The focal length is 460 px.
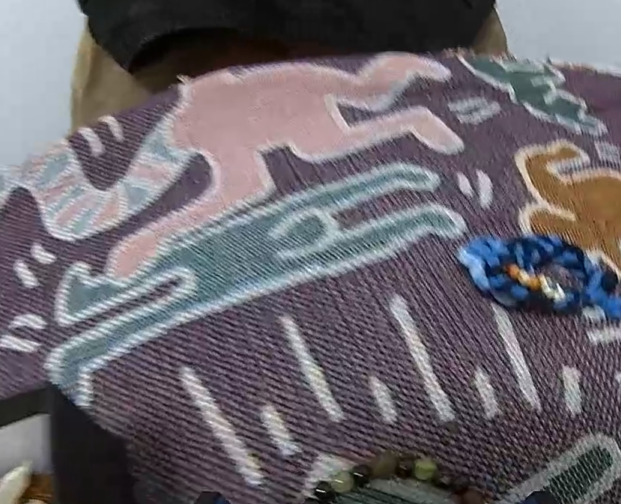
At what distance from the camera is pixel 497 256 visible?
0.201m

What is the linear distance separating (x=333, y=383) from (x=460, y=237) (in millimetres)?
105

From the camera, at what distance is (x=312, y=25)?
0.482 m

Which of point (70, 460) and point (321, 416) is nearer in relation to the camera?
point (70, 460)

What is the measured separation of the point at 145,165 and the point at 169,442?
195 mm

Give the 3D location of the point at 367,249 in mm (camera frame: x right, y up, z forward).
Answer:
(28, 1, 227)

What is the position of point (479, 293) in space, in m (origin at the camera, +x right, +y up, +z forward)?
(0.078, -0.017, 0.206)

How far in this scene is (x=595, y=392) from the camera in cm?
16.4

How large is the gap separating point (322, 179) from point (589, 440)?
19.9 cm

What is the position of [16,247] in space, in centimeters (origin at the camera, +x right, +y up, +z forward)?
(-19.4, 1.6, 26.4)

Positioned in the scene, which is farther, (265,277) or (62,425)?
(265,277)

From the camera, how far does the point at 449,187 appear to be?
26.0 centimetres

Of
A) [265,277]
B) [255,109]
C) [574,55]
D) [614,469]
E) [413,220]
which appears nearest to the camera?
[614,469]

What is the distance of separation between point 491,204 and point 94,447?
0.749ft

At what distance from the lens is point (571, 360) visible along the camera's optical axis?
0.579 ft

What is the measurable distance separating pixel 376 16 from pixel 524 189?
304mm

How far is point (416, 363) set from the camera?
0.594 ft

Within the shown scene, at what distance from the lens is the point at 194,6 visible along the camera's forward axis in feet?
1.359

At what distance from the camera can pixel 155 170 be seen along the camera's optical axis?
29.3cm

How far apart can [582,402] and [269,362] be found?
0.441ft

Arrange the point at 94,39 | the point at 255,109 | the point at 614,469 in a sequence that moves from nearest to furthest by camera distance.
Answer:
1. the point at 614,469
2. the point at 255,109
3. the point at 94,39

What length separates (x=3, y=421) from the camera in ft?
0.405
